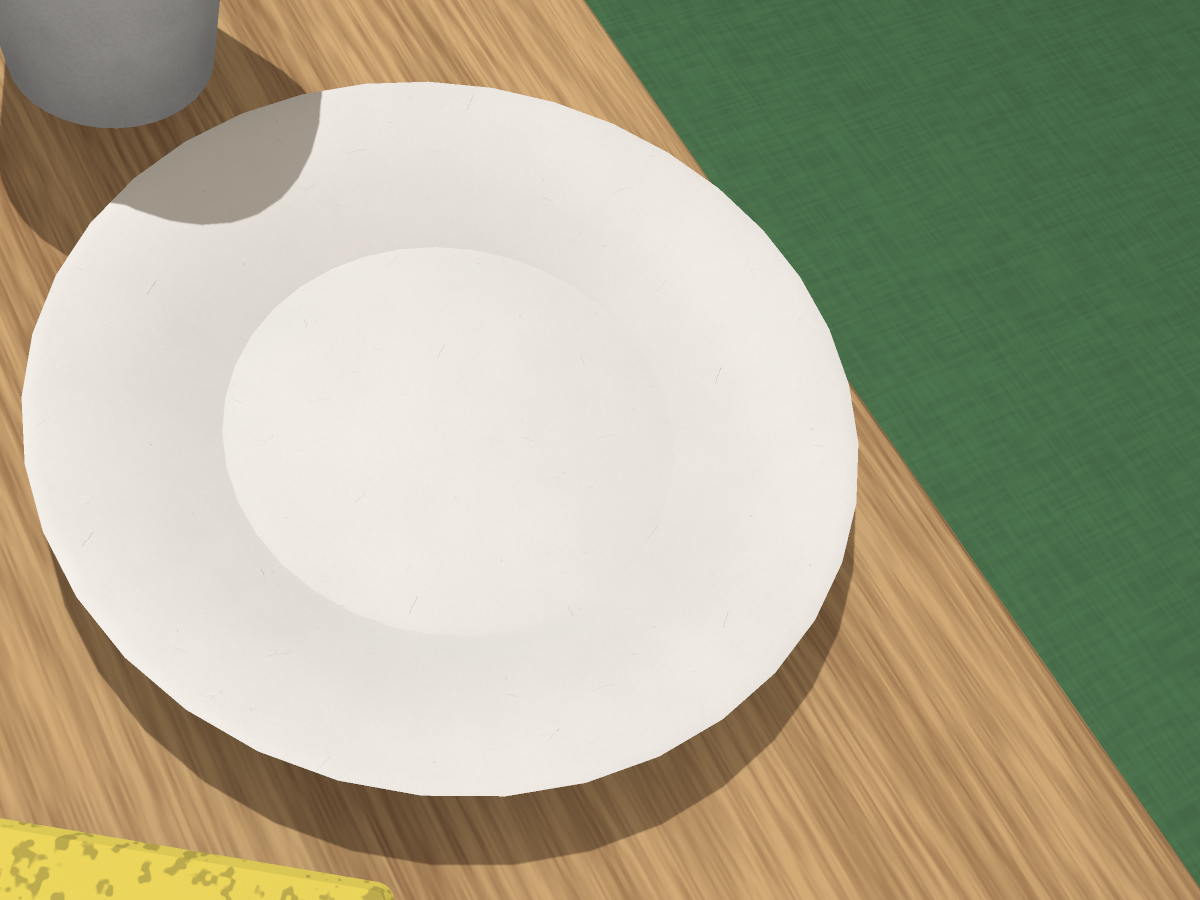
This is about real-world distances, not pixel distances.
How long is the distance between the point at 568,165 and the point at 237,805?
6.54 inches

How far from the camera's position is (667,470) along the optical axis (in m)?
0.328

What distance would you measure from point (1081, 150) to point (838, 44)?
0.897ft

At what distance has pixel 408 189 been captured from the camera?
0.347 m

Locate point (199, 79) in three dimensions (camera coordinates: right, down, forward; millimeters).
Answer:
(-97, -89, 357)

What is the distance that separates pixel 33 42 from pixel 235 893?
0.194 m

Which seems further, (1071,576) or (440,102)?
(1071,576)

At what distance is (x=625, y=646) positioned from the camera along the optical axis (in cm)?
29.8

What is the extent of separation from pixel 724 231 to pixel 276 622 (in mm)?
140

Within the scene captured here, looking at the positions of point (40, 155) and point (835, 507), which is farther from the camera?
point (40, 155)

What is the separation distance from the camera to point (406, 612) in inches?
11.79

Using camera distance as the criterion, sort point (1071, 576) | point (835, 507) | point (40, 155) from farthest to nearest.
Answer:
point (1071, 576) > point (40, 155) > point (835, 507)

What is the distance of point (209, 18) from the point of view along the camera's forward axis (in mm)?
343

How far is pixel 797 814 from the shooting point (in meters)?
0.298

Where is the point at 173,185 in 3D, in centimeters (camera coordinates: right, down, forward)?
(-9.4, -5.8, 32.5)

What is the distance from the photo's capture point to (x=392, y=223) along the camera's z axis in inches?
13.58

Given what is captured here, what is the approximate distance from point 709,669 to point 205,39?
18.9 cm

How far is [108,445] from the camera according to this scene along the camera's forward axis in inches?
11.60

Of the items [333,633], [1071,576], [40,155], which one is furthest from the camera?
[1071,576]

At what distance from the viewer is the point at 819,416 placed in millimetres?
327

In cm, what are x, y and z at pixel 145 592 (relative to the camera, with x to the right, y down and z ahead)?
(-8.6, 2.7, 27.9)

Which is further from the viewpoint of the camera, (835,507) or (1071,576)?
(1071,576)

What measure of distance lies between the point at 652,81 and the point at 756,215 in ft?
0.600
